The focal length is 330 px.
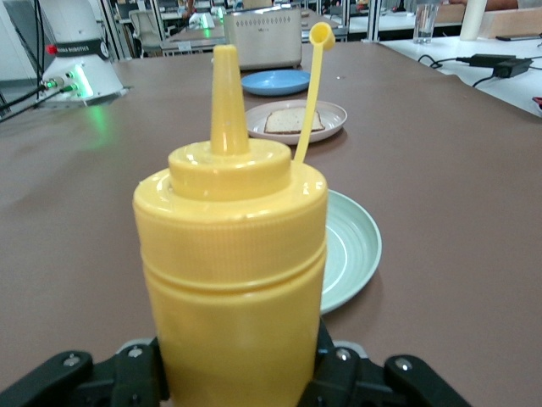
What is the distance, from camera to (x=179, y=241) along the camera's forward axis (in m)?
0.08

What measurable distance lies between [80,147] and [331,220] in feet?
1.71

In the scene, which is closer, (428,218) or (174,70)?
(428,218)

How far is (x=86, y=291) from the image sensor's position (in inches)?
12.12

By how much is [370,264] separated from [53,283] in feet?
1.00

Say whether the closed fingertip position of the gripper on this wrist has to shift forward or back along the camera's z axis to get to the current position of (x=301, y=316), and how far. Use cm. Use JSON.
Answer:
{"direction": "back", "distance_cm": 6.8}

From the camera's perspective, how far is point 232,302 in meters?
0.08

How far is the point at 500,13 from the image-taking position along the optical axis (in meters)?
1.30

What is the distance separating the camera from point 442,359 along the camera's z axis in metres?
0.23

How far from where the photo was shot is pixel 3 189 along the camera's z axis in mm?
498

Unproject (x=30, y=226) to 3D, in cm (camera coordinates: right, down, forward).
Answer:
(-30.4, 2.7, 40.7)

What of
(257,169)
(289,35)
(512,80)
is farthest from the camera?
(289,35)

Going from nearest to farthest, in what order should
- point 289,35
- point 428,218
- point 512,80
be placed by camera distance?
point 428,218, point 512,80, point 289,35

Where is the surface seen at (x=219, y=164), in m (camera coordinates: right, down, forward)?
(-0.013, -0.010, 0.083)

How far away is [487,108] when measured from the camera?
643mm

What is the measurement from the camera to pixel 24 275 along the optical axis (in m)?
0.33

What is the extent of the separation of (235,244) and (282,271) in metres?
0.01

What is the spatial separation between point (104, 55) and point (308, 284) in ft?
3.43

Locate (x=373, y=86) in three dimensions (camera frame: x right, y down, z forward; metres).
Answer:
(0.260, -0.306, 0.841)

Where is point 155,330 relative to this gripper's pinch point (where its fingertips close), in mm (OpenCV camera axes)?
(-85, 43, 103)

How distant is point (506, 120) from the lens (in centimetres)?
58.6

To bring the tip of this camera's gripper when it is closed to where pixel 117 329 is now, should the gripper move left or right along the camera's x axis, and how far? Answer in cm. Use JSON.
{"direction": "left", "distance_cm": 11.8}

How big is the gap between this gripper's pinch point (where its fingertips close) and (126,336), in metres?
0.15

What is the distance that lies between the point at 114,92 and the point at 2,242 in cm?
72.2

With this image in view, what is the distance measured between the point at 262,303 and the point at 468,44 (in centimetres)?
153.3

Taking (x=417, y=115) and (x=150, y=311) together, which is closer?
(x=150, y=311)

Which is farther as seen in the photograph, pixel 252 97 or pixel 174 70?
pixel 174 70
